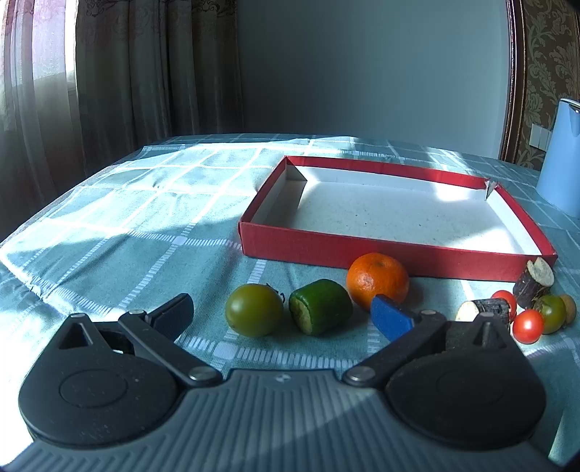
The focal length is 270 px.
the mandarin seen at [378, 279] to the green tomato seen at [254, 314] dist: 8.2 cm
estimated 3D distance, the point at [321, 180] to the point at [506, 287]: 27.1 cm
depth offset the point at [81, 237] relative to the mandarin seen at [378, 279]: 8.9 cm
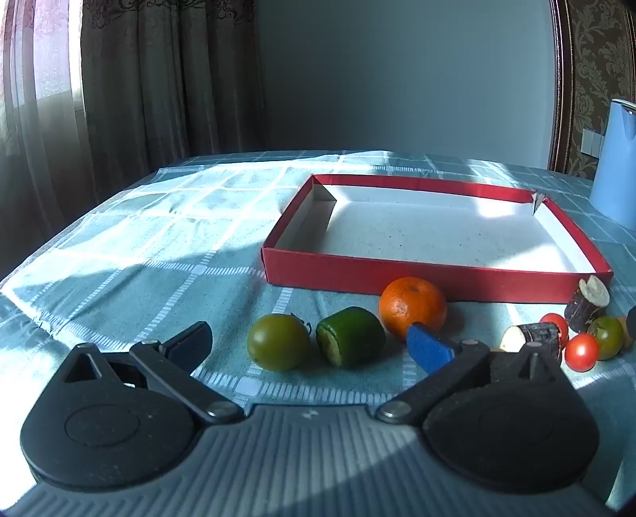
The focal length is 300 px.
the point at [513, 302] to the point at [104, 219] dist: 52.5 cm
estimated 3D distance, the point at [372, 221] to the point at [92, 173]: 75.3 cm
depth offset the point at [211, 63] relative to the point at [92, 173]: 33.7 cm
